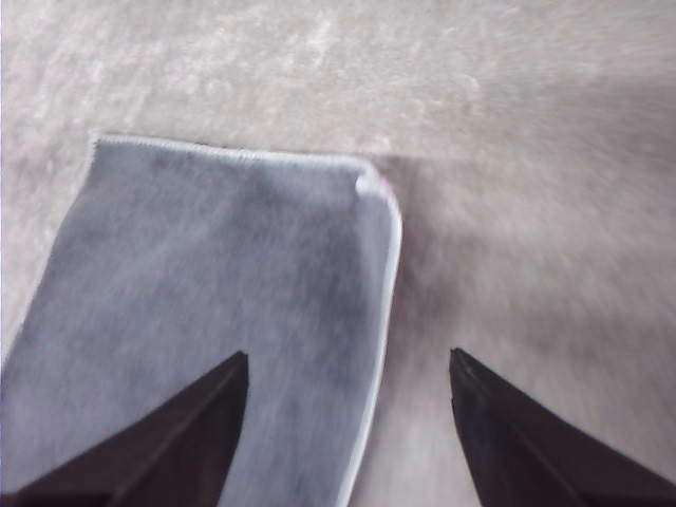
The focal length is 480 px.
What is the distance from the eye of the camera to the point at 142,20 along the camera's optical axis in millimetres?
337

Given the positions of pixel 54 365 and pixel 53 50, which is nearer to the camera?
pixel 54 365

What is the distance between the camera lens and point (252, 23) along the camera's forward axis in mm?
280

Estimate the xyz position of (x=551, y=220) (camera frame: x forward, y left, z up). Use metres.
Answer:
(0.174, -0.074, 0.012)

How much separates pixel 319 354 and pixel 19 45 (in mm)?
417

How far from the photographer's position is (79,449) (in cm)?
24.5

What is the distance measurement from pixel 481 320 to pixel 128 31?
320 mm

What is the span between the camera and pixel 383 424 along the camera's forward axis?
0.182m

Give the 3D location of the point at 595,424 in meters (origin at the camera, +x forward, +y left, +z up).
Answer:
(0.151, -0.078, -0.054)

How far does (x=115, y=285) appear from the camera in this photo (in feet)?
0.893

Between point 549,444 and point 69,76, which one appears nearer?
point 549,444

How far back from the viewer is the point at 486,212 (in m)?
0.186

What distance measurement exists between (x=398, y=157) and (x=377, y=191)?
17 mm

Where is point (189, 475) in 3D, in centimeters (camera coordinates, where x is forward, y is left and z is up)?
(8.8, 2.9, -4.1)

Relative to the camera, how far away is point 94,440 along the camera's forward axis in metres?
0.243

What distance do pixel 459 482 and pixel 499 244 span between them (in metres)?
0.085

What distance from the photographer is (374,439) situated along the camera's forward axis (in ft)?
0.596

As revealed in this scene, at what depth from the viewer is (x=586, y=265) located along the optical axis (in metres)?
0.164

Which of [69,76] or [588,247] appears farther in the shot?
[69,76]

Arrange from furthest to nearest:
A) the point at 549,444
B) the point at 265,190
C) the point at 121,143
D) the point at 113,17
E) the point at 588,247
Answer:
the point at 113,17 → the point at 121,143 → the point at 265,190 → the point at 588,247 → the point at 549,444

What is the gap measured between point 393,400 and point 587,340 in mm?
72

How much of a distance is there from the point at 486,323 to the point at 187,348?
5.71 inches

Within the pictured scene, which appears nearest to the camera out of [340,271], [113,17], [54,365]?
[340,271]
